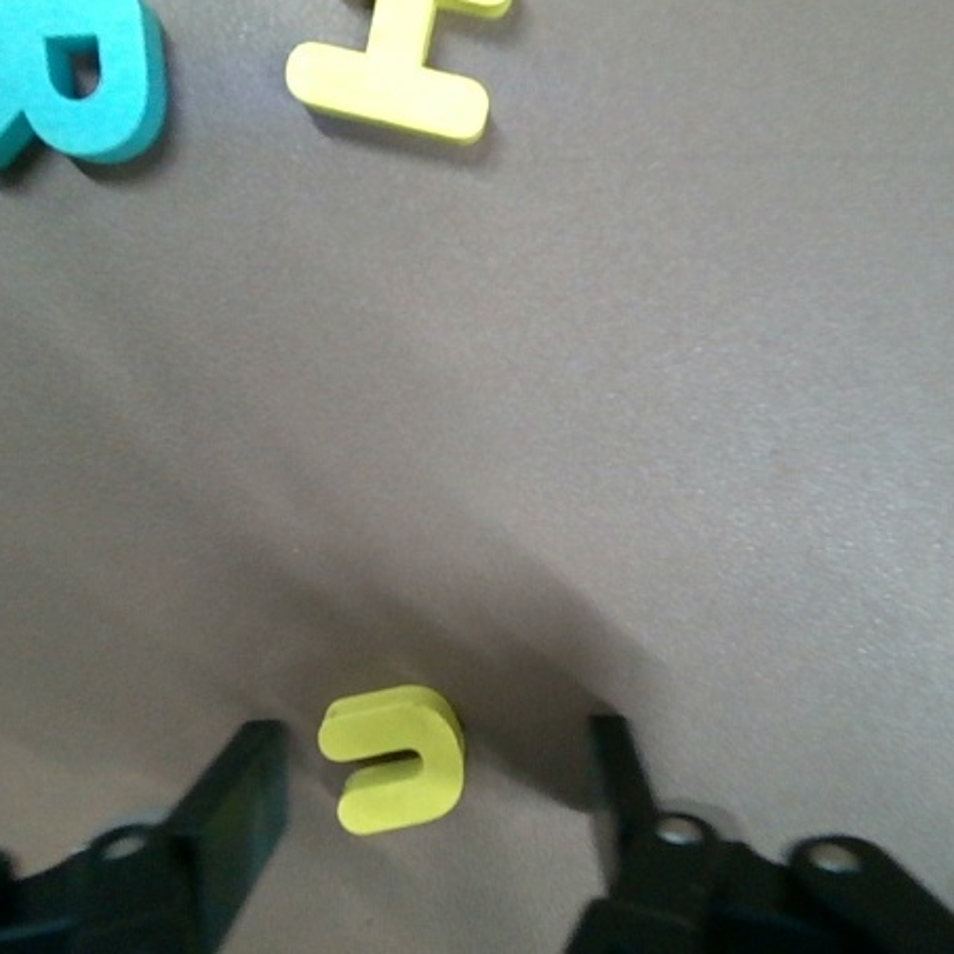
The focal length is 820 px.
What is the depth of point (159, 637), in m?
0.147
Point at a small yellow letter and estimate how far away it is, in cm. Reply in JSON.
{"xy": [439, 757], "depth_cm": 14.4}
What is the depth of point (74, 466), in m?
0.142
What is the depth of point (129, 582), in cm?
14.5
